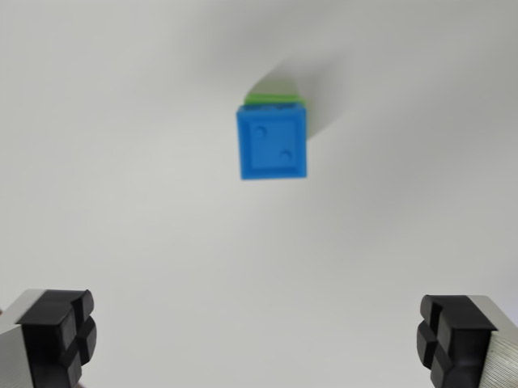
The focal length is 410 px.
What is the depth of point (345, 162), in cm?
43.0
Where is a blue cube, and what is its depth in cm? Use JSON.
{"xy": [272, 128], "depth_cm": 31.7}
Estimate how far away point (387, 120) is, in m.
0.415
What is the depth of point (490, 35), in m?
0.388
